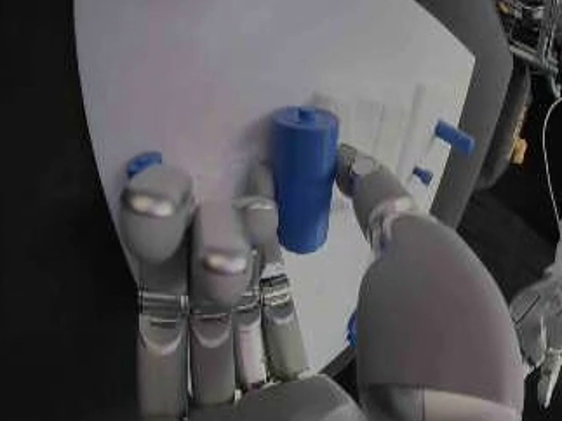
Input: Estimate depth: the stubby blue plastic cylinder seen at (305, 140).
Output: The depth is 9.8 centimeters.
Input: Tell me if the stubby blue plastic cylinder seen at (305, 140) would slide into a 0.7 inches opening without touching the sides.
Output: No
